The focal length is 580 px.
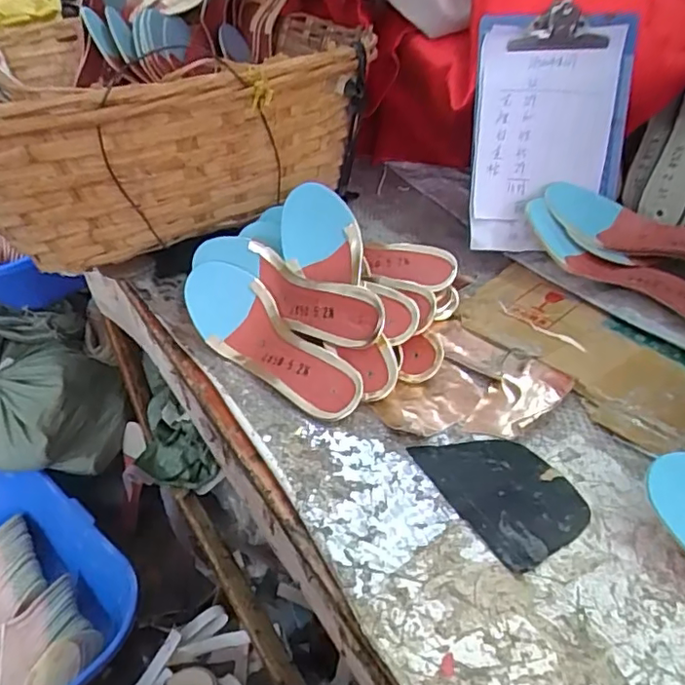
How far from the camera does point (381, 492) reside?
40.3cm

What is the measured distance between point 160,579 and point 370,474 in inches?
36.03

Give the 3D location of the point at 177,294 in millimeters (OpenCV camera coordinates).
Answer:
(-173, -50, 607)

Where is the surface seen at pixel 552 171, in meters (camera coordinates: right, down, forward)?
(0.205, -0.167, 0.574)

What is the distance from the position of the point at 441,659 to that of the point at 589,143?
18.51 inches

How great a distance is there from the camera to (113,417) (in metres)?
1.191

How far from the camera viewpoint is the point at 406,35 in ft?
2.122

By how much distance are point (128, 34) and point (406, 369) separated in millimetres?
735

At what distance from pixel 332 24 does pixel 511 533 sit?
689mm

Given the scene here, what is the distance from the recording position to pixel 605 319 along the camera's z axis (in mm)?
521

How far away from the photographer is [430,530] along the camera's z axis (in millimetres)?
378

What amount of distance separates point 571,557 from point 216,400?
283 mm

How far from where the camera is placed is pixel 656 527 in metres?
0.373

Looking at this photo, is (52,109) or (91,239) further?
(91,239)

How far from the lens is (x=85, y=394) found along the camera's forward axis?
3.791 ft

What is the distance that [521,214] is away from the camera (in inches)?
22.70

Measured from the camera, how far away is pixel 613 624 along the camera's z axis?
12.91 inches

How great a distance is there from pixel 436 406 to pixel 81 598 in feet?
2.994

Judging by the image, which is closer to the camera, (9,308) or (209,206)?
(209,206)

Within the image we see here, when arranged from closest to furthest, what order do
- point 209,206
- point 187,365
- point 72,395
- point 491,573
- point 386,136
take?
point 491,573 < point 187,365 < point 209,206 < point 386,136 < point 72,395

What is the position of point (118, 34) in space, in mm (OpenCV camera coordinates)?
(-342, -469, 880)

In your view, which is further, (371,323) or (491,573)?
(371,323)

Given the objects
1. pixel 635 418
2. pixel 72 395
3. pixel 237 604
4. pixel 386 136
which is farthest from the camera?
pixel 72 395
